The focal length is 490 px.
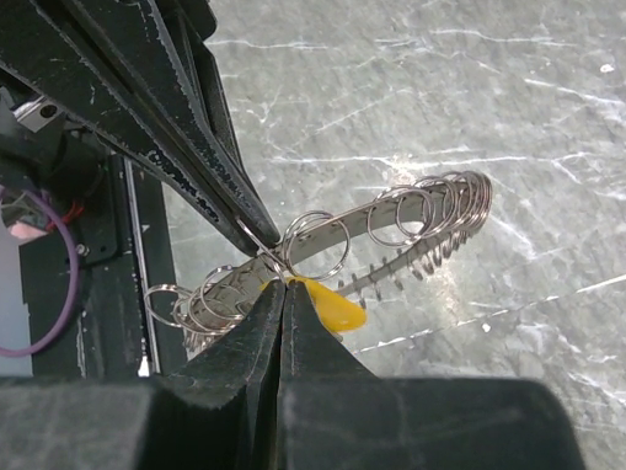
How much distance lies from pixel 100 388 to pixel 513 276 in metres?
0.406

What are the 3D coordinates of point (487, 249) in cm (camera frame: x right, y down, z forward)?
(14.6, 1.2, 40.8)

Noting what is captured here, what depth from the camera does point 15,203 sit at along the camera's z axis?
50.5cm

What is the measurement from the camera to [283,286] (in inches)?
5.46

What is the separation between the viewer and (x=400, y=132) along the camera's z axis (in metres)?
0.455

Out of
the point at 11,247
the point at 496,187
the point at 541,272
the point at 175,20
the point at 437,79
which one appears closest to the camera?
the point at 175,20

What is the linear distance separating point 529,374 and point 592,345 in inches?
2.06

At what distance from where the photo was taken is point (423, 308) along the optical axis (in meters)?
0.405

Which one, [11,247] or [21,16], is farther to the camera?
[11,247]

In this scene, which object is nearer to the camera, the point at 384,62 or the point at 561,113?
the point at 561,113

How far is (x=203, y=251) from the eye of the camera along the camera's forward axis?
0.461 m

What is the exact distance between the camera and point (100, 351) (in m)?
0.448

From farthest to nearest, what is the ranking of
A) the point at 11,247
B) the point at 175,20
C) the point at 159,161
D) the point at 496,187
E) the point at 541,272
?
the point at 11,247 → the point at 496,187 → the point at 541,272 → the point at 175,20 → the point at 159,161

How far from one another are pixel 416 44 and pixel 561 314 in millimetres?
284

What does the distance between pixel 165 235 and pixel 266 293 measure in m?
0.370

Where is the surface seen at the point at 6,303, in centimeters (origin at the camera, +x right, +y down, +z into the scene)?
(-31.4, 7.0, 48.5)

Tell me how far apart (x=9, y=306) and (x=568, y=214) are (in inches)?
21.07

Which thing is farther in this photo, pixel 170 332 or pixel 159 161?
pixel 170 332

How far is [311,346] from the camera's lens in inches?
3.66

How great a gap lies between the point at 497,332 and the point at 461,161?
5.96 inches

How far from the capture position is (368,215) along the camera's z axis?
0.166m

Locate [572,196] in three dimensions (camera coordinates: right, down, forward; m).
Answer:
(0.217, -0.032, 0.406)

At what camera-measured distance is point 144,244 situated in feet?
1.567
